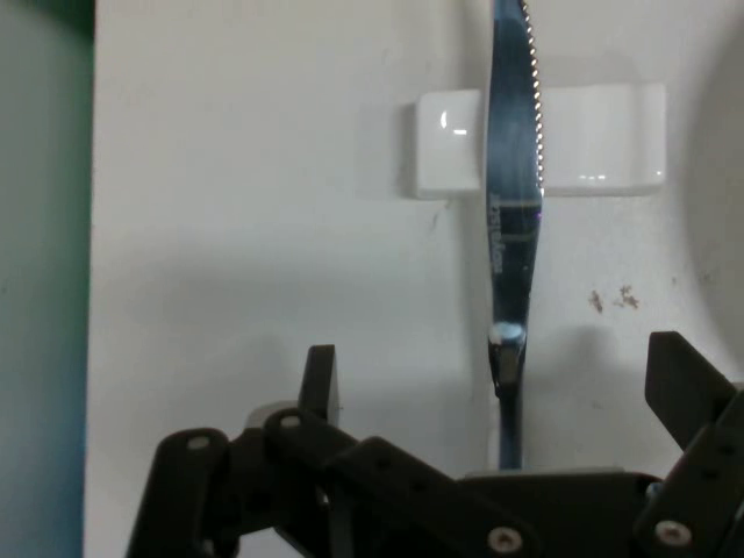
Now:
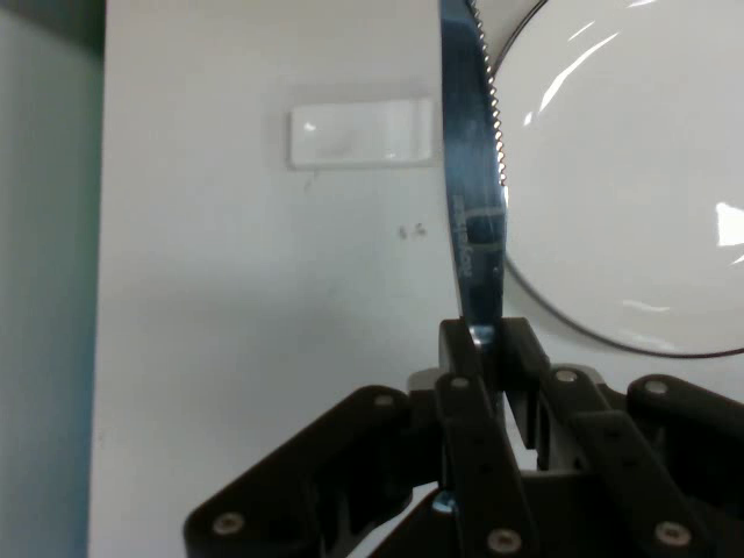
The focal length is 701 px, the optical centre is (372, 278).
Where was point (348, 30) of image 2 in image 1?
out of view
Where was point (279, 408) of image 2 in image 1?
out of view
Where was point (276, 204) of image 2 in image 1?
[381, 250]
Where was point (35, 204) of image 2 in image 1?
out of view
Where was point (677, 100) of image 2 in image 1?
out of view
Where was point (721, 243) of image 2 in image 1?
out of view
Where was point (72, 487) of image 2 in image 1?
out of view
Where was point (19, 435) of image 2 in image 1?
out of view
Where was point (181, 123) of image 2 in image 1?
[228, 123]
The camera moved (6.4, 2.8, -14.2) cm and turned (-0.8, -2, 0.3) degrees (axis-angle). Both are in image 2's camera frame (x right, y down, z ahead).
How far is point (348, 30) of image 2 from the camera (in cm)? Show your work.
Same point in image 1: out of view, so can't triangulate
Depth ~ 37.7 cm
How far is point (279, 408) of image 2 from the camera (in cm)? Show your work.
Same point in image 1: out of view, so can't triangulate
Depth ~ 38.0 cm
